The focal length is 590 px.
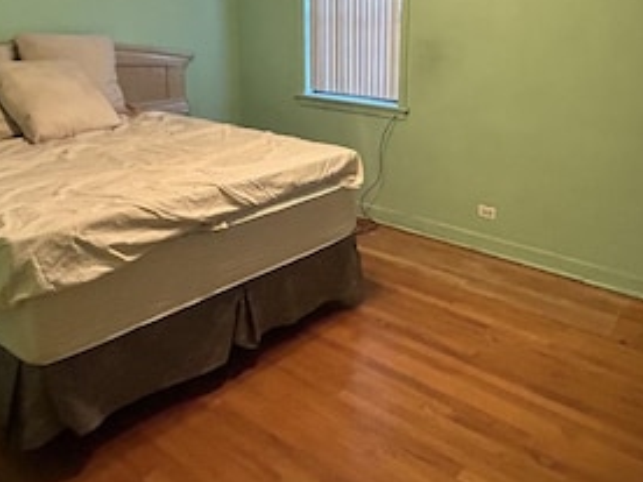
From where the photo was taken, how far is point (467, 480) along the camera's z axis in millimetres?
1959

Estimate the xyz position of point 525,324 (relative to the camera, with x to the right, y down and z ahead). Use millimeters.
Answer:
(972, 366, 2757)

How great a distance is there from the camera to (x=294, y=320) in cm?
270

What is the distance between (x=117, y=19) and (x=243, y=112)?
1248 mm

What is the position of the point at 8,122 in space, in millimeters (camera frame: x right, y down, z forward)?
(-1490, -616, 2998)

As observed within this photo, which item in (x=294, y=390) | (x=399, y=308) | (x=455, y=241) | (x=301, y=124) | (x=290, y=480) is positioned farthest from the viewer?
(x=301, y=124)

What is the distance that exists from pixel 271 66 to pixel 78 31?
52.7 inches

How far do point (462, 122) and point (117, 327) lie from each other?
221 cm

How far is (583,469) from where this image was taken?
1.97 metres

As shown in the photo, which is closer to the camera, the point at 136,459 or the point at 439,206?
the point at 136,459

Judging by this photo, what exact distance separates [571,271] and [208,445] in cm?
207

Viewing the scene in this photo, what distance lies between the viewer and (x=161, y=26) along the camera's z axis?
4.03 metres

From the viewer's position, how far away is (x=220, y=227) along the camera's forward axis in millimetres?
2240

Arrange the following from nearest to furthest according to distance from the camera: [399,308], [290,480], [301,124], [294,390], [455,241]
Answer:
[290,480]
[294,390]
[399,308]
[455,241]
[301,124]

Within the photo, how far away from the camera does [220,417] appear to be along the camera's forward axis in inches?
90.5

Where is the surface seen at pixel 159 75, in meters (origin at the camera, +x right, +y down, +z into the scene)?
(-1.08, -1.17, 4.04)

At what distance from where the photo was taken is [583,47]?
9.01 ft

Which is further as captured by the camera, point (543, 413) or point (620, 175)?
point (620, 175)

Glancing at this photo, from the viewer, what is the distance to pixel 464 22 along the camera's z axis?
10.3 feet

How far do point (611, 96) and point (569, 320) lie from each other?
1.13 meters

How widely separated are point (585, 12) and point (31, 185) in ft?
8.49

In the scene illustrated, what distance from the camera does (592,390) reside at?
2.31 m
